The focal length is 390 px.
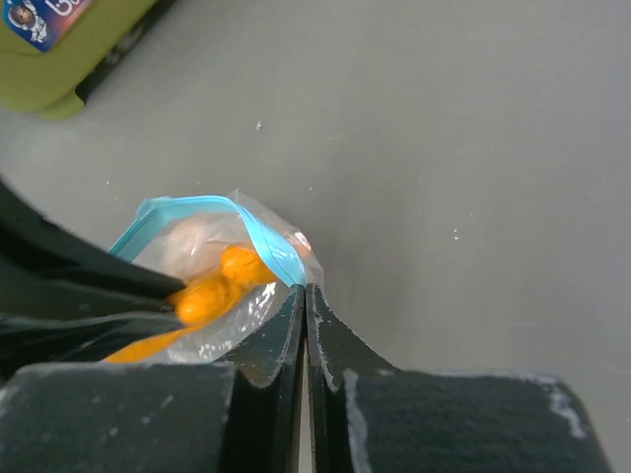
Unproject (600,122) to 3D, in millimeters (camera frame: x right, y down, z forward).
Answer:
(184, -76, 246)

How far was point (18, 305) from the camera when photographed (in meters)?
0.12

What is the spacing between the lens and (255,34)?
0.35m

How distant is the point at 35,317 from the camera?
120 mm

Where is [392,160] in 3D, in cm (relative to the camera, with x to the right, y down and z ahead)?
(5.6, -5.8, 28.1)

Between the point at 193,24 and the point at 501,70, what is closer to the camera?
the point at 501,70

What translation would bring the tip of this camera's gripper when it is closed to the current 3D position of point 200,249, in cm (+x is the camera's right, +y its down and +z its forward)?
(-5.2, -1.5, 3.8)

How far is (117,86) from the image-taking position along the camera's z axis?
0.39 metres

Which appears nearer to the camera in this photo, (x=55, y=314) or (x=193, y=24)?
(x=55, y=314)

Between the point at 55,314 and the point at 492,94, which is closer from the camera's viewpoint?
the point at 55,314

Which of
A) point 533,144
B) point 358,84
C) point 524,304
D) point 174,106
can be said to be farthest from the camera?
point 174,106

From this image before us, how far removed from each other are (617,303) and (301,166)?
22.3 centimetres

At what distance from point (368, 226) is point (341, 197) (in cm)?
3.0

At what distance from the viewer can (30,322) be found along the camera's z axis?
0.12 m

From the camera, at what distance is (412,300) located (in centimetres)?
25.1

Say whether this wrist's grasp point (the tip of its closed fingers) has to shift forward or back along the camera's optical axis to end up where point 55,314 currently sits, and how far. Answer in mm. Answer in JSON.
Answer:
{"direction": "back", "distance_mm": 18}

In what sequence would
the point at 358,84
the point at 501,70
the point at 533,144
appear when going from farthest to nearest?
the point at 358,84 > the point at 501,70 > the point at 533,144

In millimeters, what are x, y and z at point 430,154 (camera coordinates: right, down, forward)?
(82, -61, 274)

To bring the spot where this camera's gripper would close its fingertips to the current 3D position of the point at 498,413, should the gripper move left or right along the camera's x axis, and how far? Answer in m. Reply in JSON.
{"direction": "right", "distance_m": 0.019}

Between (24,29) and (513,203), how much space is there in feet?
1.30

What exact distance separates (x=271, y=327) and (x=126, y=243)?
0.12 m

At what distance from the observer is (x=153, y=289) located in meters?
0.18

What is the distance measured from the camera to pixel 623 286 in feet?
0.72

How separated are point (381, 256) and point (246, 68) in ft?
0.70

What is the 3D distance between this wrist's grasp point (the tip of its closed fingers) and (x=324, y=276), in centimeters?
12.4

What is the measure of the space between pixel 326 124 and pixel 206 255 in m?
0.17

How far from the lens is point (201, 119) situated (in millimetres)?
344
